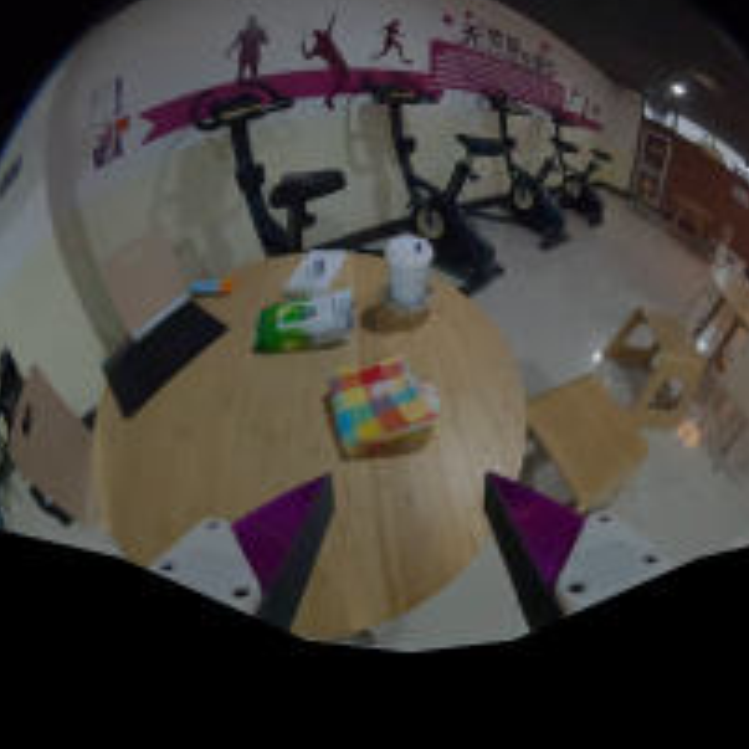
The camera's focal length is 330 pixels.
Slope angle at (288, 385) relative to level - 0 deg
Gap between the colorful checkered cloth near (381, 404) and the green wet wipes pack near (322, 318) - 11.9 centimeters
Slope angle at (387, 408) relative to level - 13 deg
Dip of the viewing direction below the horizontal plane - 49 deg
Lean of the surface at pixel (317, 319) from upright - 84 deg
